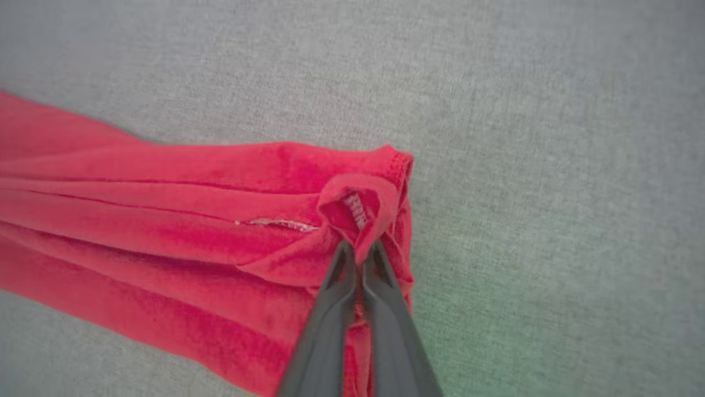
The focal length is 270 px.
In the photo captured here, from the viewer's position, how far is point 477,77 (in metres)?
0.145

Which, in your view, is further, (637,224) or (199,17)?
(199,17)

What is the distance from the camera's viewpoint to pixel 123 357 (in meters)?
0.137

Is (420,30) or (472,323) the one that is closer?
(472,323)

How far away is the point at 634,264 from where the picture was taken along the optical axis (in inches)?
4.53

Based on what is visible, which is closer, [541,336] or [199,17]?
[541,336]

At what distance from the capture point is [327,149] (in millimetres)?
131

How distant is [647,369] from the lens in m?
0.105

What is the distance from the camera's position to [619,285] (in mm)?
114

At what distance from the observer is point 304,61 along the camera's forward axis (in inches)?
6.14

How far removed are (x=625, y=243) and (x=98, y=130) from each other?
0.283 meters

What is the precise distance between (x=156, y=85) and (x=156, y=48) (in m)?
0.030

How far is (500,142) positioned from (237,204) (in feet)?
0.437

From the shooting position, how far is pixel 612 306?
0.112 metres

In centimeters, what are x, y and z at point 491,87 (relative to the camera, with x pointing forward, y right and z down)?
(14.2, 7.4, -5.9)

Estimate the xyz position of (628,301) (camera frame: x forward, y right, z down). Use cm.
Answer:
(11.2, 12.0, 4.5)

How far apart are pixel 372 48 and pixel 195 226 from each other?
135 millimetres

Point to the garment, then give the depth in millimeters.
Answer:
(166, 220), 134 millimeters
